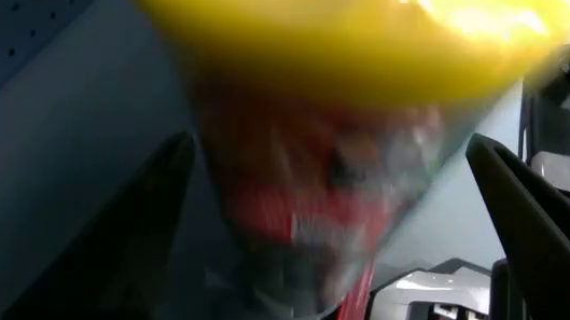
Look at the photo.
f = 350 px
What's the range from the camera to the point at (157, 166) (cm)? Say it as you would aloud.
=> Eleven centimetres.
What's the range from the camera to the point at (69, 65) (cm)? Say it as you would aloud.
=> Thirty-one centimetres.
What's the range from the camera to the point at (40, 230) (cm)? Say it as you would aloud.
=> Twenty-four centimetres.
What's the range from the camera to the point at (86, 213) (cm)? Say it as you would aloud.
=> Twenty-four centimetres.
